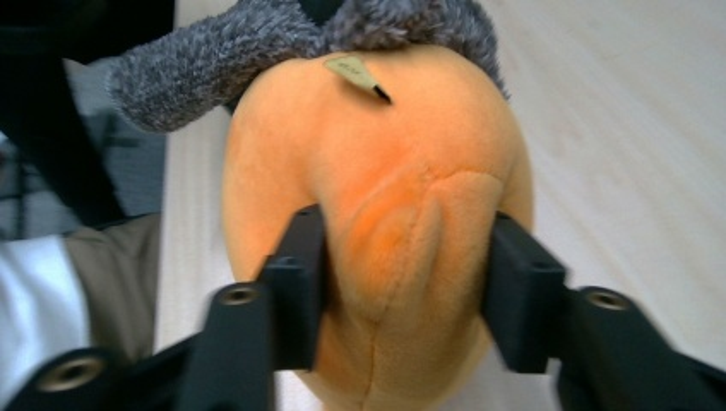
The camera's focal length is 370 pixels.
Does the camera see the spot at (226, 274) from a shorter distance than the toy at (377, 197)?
No.

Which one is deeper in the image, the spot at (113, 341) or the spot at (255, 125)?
The spot at (113, 341).

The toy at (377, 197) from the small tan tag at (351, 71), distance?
1.8 in.

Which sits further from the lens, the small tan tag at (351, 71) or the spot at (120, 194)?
The spot at (120, 194).

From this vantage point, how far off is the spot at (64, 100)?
13.3 in.

